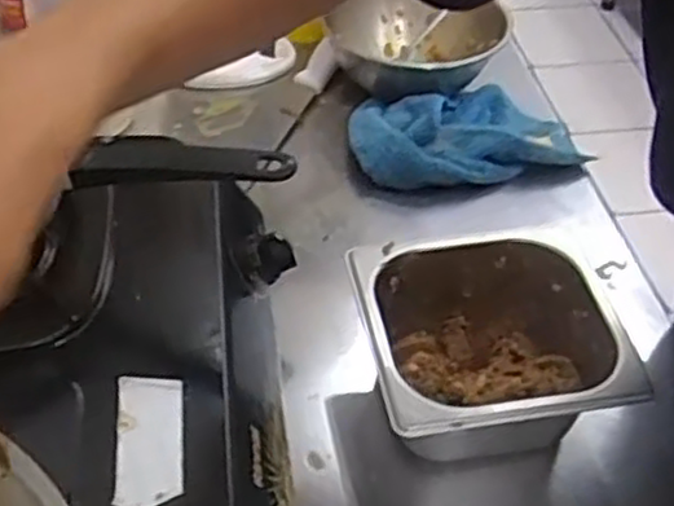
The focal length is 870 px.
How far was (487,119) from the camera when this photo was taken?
34.99 inches

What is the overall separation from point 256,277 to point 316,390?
0.531 feet

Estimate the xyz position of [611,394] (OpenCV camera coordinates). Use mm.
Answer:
(177, 91, 571)

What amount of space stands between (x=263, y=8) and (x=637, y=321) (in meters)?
0.510

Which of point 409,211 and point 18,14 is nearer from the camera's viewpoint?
point 409,211

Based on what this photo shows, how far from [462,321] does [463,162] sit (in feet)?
0.653

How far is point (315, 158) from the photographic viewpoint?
0.890m

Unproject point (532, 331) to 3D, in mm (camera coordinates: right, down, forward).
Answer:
(150, 61, 677)

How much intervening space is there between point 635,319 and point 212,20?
536mm

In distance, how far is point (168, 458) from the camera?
50.5 cm

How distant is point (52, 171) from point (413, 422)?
31.5 centimetres

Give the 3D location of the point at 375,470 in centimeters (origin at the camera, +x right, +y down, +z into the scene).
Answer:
(3.1, 17.5, 70.0)

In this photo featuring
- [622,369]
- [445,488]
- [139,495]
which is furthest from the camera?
[445,488]

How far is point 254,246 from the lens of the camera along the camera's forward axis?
0.664 metres

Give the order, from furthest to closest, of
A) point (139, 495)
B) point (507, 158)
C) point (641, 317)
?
point (507, 158)
point (641, 317)
point (139, 495)

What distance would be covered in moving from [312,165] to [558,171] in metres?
0.241

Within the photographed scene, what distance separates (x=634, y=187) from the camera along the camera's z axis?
2.815 ft

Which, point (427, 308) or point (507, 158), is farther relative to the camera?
point (507, 158)

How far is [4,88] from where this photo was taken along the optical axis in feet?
0.997

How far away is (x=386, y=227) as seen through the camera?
0.824 m

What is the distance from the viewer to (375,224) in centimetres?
82.1

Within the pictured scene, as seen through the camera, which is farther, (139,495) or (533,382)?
(533,382)

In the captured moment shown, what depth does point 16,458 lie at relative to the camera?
0.381 metres
